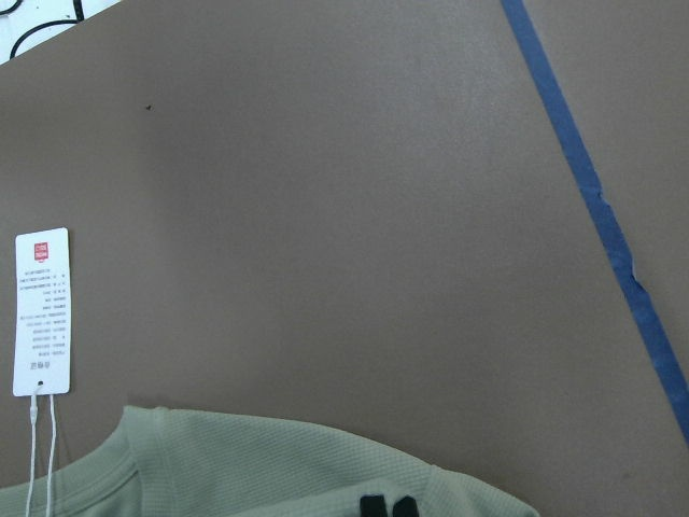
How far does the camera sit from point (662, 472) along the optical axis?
0.222m

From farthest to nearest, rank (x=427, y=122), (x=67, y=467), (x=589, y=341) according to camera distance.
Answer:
(x=67, y=467)
(x=427, y=122)
(x=589, y=341)

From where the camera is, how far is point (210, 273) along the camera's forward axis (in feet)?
0.938

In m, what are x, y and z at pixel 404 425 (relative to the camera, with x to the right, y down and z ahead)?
(0.029, 0.085, 0.251)

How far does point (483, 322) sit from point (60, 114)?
294mm

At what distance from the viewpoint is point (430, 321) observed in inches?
10.01

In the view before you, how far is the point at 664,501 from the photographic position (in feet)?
0.723

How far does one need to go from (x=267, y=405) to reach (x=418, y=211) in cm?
13.2

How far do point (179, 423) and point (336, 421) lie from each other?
8.9 centimetres

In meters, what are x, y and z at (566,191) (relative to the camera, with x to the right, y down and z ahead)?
(0.109, -0.033, 0.247)

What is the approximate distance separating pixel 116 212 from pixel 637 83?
0.297 meters

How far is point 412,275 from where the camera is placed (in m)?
0.259

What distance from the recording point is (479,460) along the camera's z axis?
24.1 cm

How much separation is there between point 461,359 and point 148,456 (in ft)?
0.589

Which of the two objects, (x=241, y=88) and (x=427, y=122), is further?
(x=241, y=88)

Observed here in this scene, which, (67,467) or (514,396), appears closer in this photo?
(514,396)

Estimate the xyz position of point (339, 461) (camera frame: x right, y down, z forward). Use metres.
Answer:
(-0.003, 0.104, 0.253)

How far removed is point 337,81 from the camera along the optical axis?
0.282m

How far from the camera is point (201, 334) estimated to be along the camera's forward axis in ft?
0.927

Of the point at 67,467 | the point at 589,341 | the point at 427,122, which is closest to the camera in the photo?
the point at 589,341

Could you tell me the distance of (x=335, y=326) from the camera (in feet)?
0.870

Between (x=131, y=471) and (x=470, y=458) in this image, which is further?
(x=131, y=471)

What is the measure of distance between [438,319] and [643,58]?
164 millimetres
